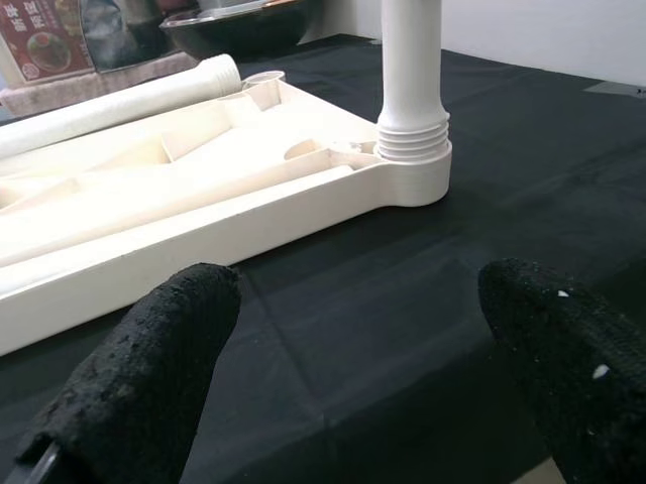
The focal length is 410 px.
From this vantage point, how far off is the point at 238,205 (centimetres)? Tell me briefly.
In camera coordinates, the point at 238,205 has a depth of 25.6 centimetres.
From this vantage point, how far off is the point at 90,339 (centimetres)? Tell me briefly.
In camera coordinates, the point at 90,339 has a depth of 22.3 centimetres.
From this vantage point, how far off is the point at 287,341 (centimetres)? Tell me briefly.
In camera coordinates, the point at 287,341 has a depth of 20.9 centimetres.
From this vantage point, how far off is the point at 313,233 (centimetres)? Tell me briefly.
In camera coordinates, the point at 313,233 has a depth of 27.6 centimetres.
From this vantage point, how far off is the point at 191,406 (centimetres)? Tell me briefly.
In camera coordinates, the point at 191,406 has a depth of 7.4 centimetres.
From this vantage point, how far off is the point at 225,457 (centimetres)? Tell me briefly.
In camera coordinates, the point at 225,457 has a depth of 16.6 centimetres.
